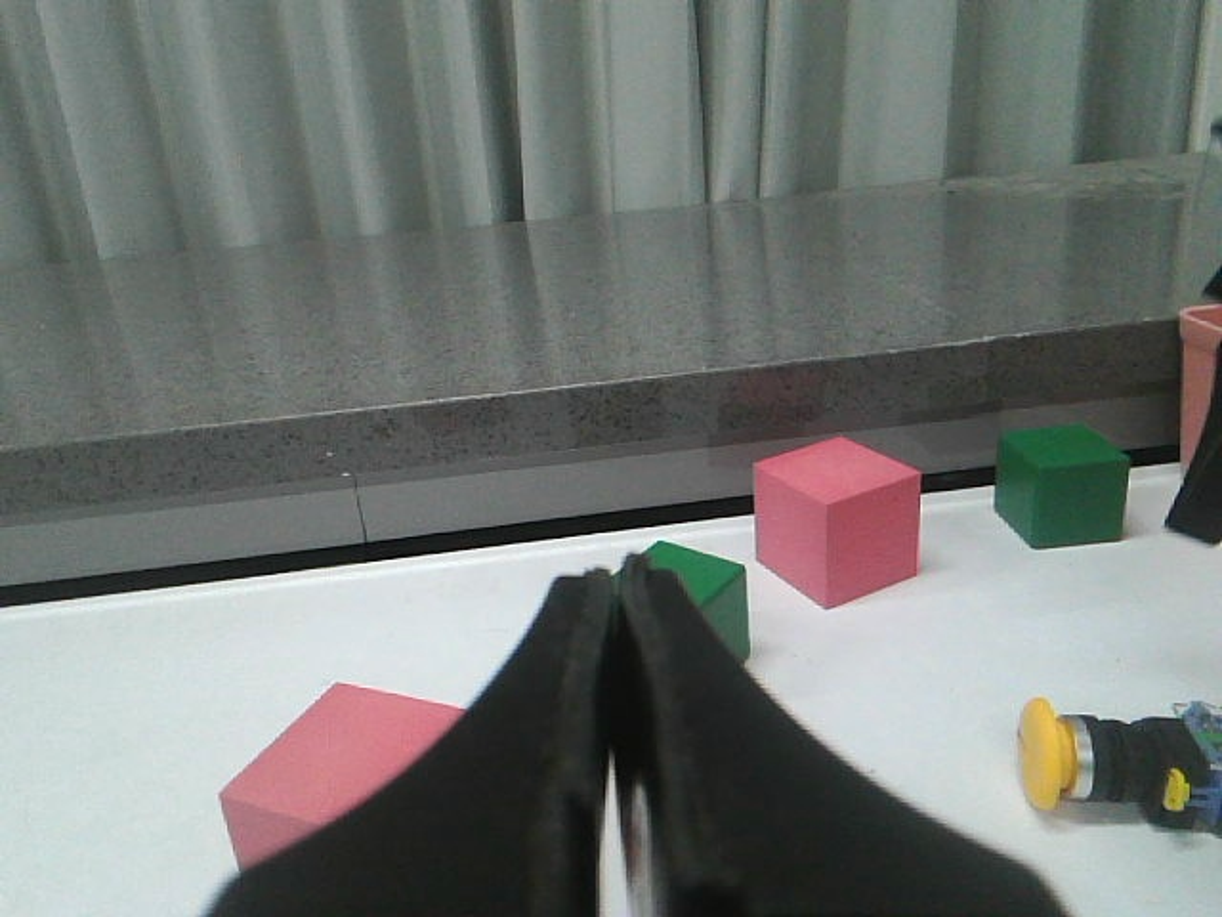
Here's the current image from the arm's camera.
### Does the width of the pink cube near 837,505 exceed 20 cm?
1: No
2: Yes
1

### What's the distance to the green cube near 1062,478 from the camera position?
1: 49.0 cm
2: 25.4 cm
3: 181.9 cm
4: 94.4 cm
1

